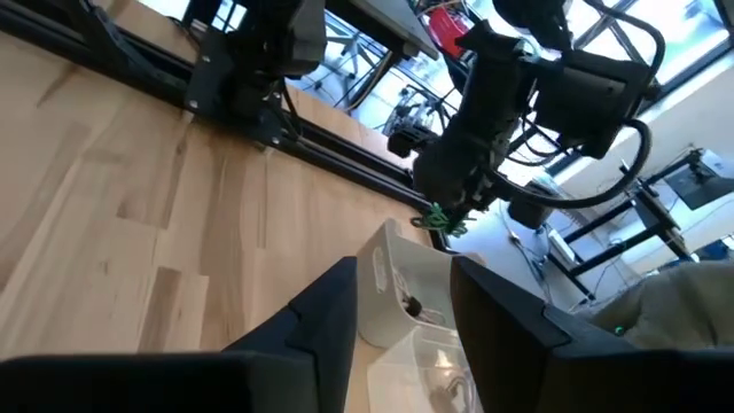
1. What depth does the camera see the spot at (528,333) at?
6.3 cm
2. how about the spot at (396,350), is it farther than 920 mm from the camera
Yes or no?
No
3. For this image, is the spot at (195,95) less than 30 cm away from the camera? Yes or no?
No
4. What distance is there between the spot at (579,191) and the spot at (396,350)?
441.8 cm
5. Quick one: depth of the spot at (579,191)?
415.4 cm
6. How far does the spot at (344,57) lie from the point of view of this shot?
298.9 cm
